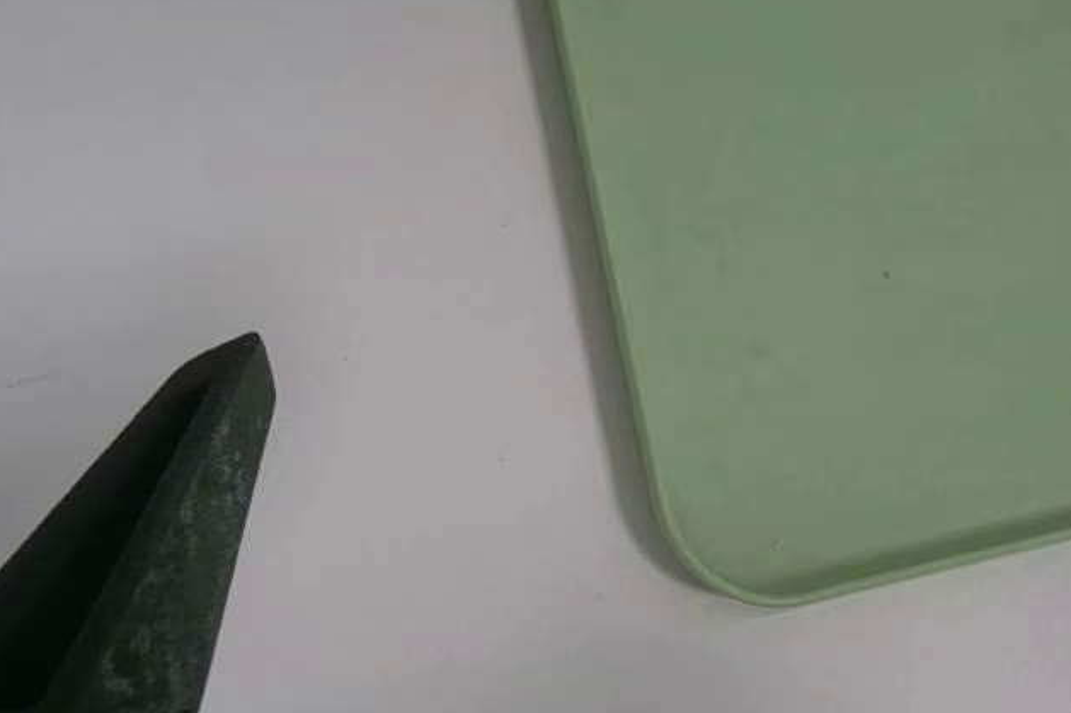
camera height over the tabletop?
11.3 inches
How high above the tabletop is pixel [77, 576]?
7.7 inches
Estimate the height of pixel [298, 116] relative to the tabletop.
0.0 inches
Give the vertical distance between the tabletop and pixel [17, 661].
8.0 inches
